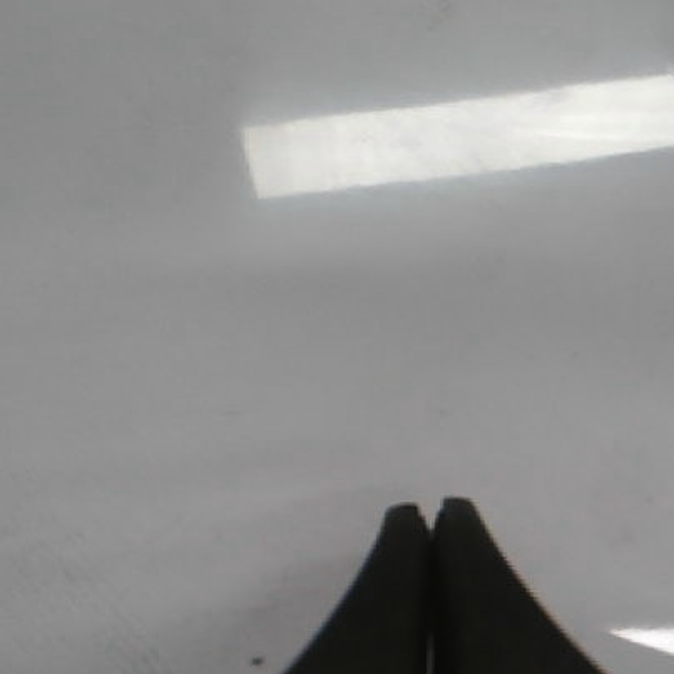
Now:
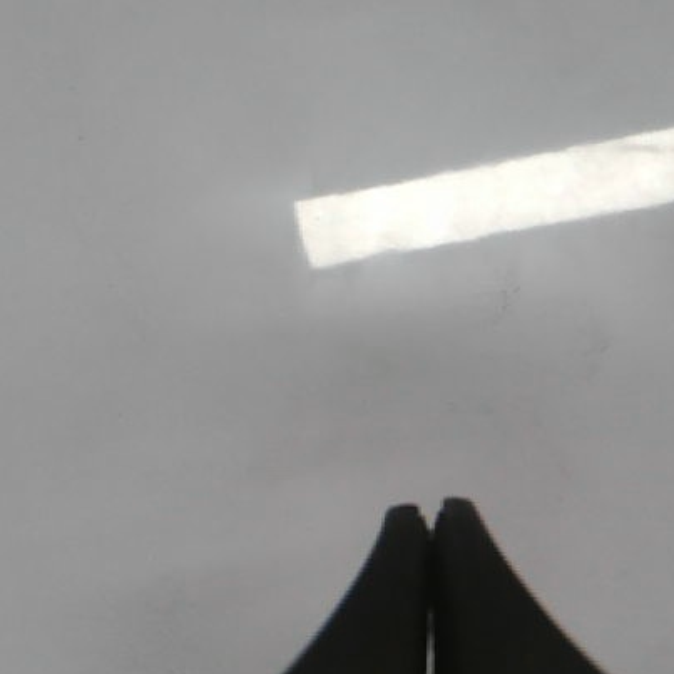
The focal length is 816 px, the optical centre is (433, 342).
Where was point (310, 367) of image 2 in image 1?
[175, 77]
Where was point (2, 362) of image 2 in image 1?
out of view
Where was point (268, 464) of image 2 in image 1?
[109, 199]
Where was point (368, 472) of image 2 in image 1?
[245, 217]
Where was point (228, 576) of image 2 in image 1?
[42, 341]
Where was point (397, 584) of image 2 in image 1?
on the gripper
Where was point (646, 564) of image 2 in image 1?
[604, 348]
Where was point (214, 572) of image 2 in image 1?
[24, 336]
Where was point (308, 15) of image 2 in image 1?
out of view
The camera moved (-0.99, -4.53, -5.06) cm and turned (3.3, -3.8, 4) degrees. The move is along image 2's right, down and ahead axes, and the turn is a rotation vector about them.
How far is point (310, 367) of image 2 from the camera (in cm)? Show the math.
In image 1: (175, 77)
Lens distortion: small
With the camera's turn undone = (175, 77) rotated by (-3.3, 3.8, -4) degrees = (221, 149)
Parallax in y = 149 - 367 = -218 px
Pixels from centre = 149 - 342 = -193 px
Depth = (focal length * move down - pixels from centre * move ahead) / parallax = (816 * (-4.53) - (-193) * (-5.06)) / (-218) = (-3696.48 - 976.58) / (-218) = -4673.06 / (-218) = 21.4 cm
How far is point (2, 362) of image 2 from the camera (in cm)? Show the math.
In image 1: out of view, so can't triangulate
Depth by eye ≈ 22.7 cm
